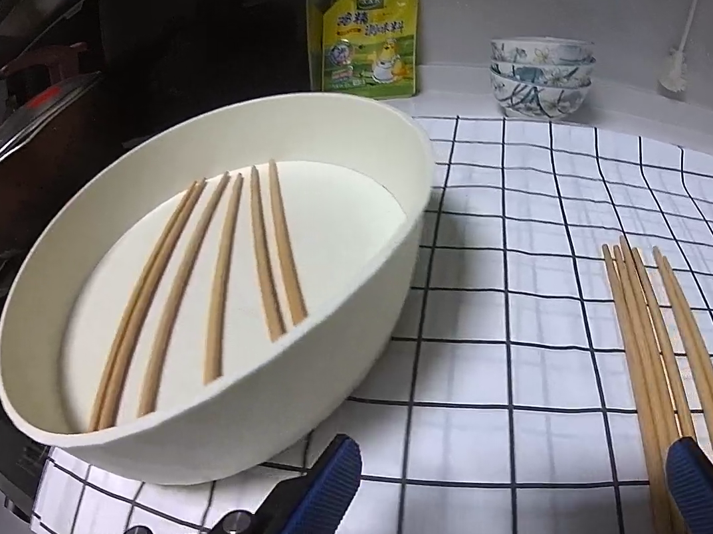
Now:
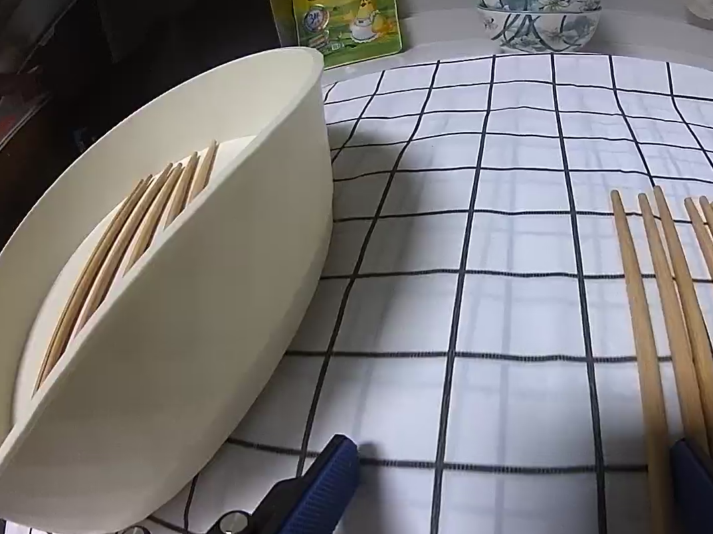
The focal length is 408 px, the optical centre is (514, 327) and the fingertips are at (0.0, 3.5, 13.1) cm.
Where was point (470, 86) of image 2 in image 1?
[485, 144]
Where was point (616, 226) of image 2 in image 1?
[606, 268]
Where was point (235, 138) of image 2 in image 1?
[294, 161]
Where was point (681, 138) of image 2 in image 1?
[645, 201]
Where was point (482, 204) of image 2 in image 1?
[510, 246]
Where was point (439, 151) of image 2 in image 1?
[471, 200]
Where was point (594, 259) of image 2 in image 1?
[589, 289]
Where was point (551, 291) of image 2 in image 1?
[564, 309]
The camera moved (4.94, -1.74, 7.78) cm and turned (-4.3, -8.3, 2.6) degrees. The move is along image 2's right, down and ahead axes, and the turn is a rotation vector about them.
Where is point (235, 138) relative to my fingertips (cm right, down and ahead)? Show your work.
Match in image 1: (294, 161)
Lens distortion: too large to triangulate
Estimated depth ≈ 21.3 cm
Right of the camera ≈ -19.5 cm
Down from the camera ≈ -13.3 cm
Offset = (right, down, depth) - fingertips = (-19.5, -13.3, 21.3) - (0.0, 3.5, 13.1) = (-19.5, -16.8, 8.2) cm
If I closed now, would that point be between the fingertips? no
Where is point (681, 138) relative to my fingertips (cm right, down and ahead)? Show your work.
Match in image 1: (645, 201)
Lens distortion: too large to triangulate
Estimated depth ≈ 23.5 cm
Right of the camera ≈ 11.2 cm
Down from the camera ≈ -12.7 cm
Offset = (right, down, depth) - fingertips = (11.2, -12.7, 23.5) - (0.0, 3.5, 13.1) = (11.2, -16.2, 10.4) cm
If I closed now, would that point be between the fingertips? no
